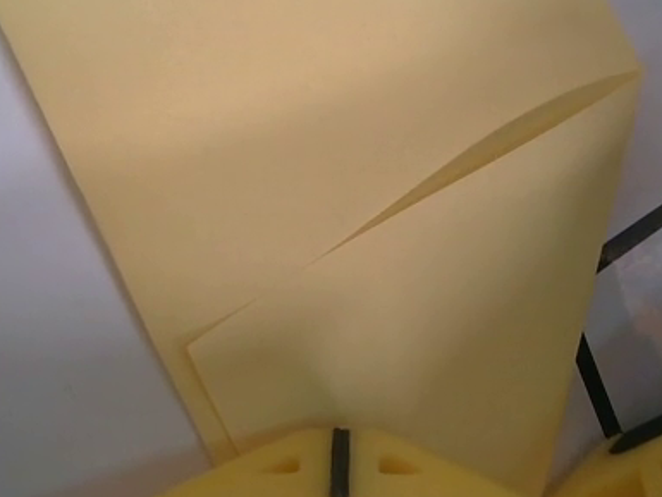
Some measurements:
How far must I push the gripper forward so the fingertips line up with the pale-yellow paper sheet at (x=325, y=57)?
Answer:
0.032 metres
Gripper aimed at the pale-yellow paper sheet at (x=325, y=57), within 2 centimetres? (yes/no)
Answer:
no
